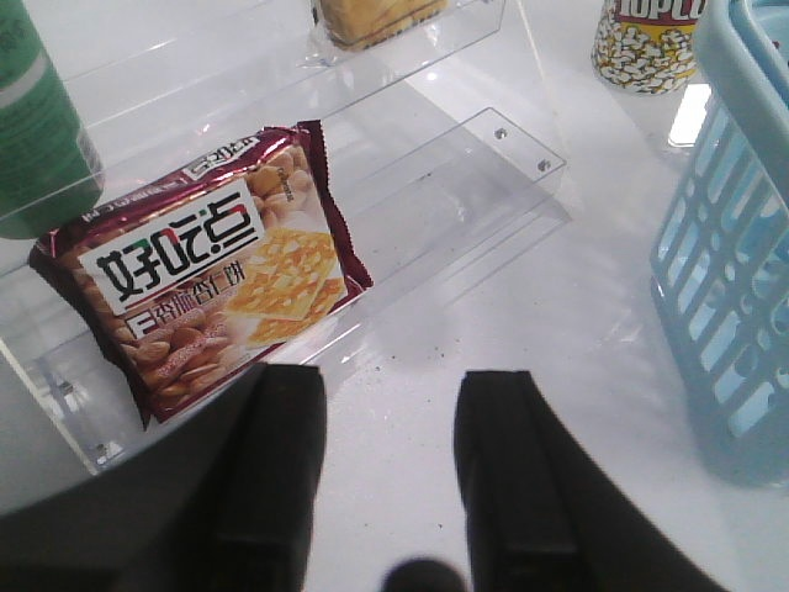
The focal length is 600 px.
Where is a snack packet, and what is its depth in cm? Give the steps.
Position in the image: (195, 271)
Edge pixels: (94, 334), (330, 195)
Size in pixels = √((330 − 94)² + (334 − 195)²) = 274 px
Real size ≈ 13.4 cm
Depth = focal length × real size / size in pixels = 600 × 13.4 / 274 = 29.3 cm
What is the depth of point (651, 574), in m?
0.067
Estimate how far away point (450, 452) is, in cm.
33.5
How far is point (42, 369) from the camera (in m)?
0.361
